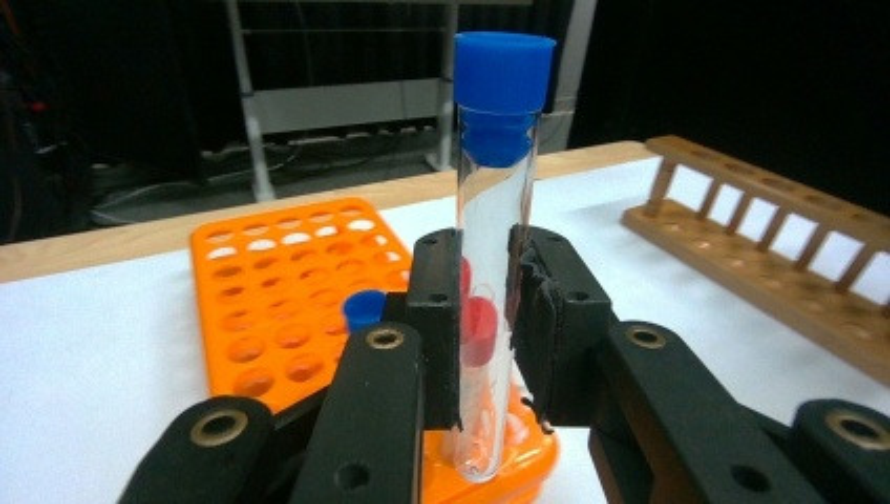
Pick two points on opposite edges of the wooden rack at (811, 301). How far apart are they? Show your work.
Real size ≈ 8.8 cm
Edges: (747, 297), (812, 189)
Size in pixels = √((812 − 747)² + (297 − 189)²) = 126 px
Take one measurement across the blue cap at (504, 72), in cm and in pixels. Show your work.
Real size ≈ 1.3 cm
Edges: (454, 69), (548, 76)
Size in pixels = √((548 − 454)² + (76 − 69)²) = 94 px
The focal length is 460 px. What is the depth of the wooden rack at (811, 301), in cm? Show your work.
Depth = focal length × real size / size in pixels = 460 × 8.8 / 126 = 32.1 cm
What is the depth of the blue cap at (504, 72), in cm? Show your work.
Depth = focal length × real size / size in pixels = 460 × 1.3 / 94 = 6.4 cm
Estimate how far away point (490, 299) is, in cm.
8.4
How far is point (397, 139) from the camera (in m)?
2.25
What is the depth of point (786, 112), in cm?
98.9
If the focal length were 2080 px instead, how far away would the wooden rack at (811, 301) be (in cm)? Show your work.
Depth = focal length × real size / size in pixels = 2080 × 8.8 / 126 = 145.3 cm
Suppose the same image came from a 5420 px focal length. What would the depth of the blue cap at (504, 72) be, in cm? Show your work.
Depth = focal length × real size / size in pixels = 5420 × 1.3 / 94 = 75.0 cm
